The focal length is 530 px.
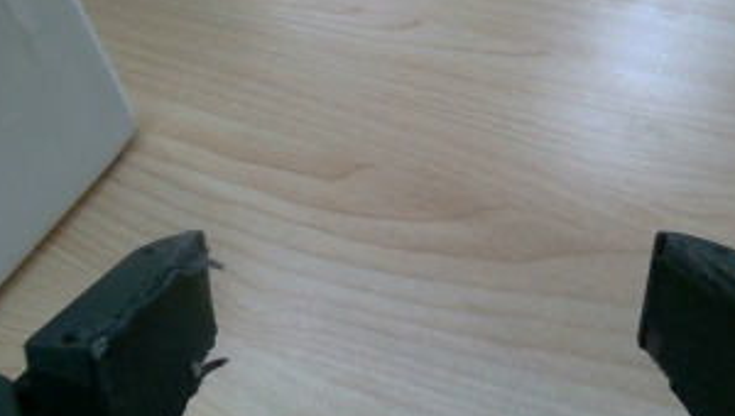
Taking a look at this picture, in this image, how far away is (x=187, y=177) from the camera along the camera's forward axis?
216 mm

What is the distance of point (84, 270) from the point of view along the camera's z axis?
0.633 ft

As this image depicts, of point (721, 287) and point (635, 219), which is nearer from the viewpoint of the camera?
point (721, 287)

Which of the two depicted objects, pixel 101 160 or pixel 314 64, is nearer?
pixel 101 160

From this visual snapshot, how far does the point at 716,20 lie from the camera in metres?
0.255

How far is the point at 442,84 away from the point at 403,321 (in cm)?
11.6

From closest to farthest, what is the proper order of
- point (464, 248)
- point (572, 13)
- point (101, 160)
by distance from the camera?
point (464, 248)
point (101, 160)
point (572, 13)

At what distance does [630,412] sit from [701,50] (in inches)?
7.05

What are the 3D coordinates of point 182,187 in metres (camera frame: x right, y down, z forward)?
(-0.073, -0.008, 0.213)

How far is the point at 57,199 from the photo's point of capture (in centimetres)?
19.5

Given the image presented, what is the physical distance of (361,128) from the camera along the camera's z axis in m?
0.226

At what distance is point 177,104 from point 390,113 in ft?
0.314

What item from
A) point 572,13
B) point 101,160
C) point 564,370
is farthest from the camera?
point 572,13

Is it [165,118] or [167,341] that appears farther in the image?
[165,118]

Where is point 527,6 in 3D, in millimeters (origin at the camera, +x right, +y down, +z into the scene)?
(81, -102, 270)

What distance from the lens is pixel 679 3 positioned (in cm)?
26.5

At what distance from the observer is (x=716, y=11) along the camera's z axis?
0.260m

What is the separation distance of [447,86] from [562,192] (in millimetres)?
72

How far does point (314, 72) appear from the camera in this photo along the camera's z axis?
0.249 metres

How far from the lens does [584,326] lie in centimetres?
16.8

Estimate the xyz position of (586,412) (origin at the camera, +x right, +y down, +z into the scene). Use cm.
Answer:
(6.5, 6.0, 15.2)

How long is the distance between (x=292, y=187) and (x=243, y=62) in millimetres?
82

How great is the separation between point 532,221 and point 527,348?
0.050 metres
